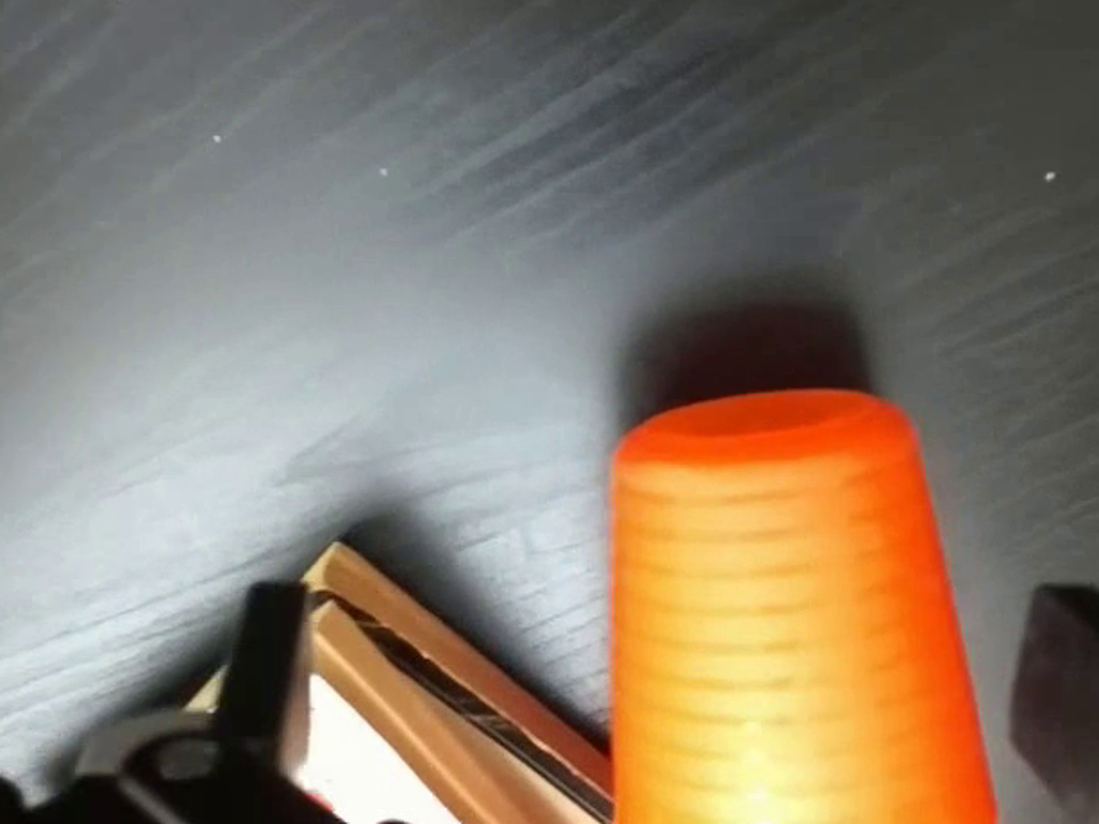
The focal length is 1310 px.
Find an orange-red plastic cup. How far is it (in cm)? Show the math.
Position in the image: (797, 731)
Opposite edges: (613, 688), (956, 625)
Size in the image = sqrt((956 - 613)**2 + (688 - 625)**2) = 349 px
Actual size ~ 6.5 cm
Depth = focal length * actual size / size in the image = 1310 * 6.5 / 349 = 24.4 cm
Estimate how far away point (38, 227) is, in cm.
29.1
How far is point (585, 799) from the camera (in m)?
0.306
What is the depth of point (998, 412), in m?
0.281
